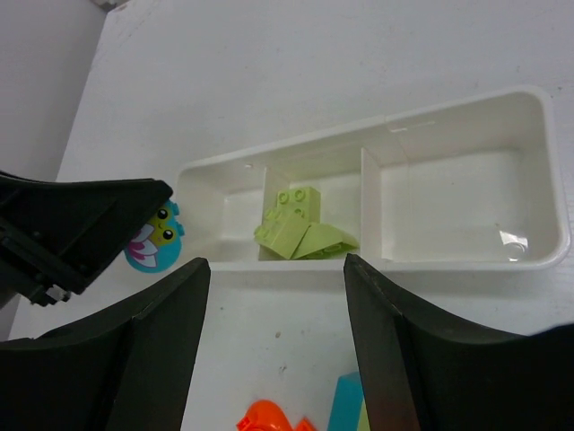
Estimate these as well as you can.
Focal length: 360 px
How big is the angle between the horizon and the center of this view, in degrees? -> 53°
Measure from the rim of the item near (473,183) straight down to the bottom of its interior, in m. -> 0.06 m
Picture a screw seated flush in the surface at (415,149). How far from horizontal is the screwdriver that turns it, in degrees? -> 4°
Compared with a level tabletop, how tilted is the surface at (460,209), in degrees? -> 1°
